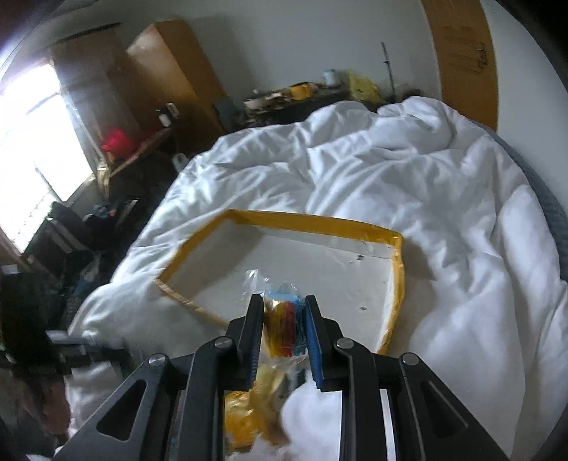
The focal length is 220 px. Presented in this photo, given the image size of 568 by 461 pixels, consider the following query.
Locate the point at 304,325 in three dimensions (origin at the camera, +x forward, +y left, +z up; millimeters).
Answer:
(106, -12, -41)

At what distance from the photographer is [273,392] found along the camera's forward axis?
215 mm

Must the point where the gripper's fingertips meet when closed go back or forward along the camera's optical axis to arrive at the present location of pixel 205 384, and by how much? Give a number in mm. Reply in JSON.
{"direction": "back", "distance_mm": 73}

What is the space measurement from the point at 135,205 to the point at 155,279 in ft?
4.85

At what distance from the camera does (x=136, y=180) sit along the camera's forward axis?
1.70 m

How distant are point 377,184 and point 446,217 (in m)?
0.15

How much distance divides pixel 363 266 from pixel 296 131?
478mm

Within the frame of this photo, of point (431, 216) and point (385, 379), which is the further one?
point (431, 216)

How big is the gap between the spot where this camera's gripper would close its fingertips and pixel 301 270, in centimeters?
17.7

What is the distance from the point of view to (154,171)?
1.69 m

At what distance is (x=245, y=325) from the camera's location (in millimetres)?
93

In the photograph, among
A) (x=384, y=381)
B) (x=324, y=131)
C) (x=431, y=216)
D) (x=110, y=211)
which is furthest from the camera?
(x=110, y=211)

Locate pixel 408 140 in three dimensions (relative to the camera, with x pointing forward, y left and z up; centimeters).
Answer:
(39.5, -29.0, 23.8)

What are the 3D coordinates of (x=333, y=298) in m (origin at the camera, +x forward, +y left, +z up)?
(0.258, -0.064, -0.066)

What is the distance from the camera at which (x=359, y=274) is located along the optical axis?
0.903ft

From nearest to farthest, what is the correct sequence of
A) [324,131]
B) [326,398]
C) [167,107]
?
[326,398] → [324,131] → [167,107]

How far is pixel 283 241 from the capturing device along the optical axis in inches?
14.02

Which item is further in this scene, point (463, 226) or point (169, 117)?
point (169, 117)

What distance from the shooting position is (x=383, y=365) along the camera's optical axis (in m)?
0.07

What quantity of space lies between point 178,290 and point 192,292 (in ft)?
0.07

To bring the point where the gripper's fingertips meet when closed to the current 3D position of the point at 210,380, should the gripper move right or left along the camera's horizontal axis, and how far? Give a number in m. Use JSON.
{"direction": "left", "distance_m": 0.024}

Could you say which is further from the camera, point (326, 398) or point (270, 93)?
point (270, 93)

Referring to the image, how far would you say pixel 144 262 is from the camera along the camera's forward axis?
1.317 ft

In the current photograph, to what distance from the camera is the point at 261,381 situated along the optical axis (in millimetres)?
222

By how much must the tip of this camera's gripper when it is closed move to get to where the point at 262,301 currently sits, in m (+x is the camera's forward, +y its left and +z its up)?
(-0.014, 0.011, 0.006)

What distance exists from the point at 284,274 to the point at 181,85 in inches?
83.07

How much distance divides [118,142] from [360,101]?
208.5 centimetres
